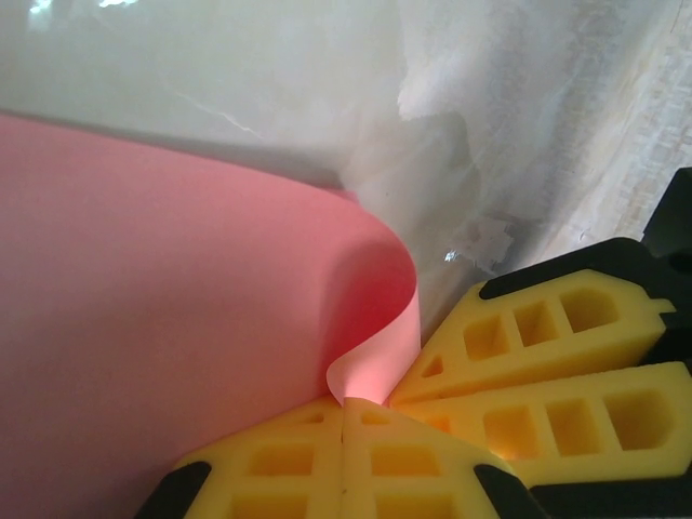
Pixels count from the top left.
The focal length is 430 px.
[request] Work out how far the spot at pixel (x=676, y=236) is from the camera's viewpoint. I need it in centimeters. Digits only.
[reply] 9.4
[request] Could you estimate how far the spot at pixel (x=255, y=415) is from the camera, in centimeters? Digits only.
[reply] 7.2
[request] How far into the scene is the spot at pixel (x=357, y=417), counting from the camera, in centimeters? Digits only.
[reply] 7.9
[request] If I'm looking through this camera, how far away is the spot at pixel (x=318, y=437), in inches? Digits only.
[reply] 2.8
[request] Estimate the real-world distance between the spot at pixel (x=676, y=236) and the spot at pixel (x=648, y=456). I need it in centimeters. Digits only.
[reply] 5.3
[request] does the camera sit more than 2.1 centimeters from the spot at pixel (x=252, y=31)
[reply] yes
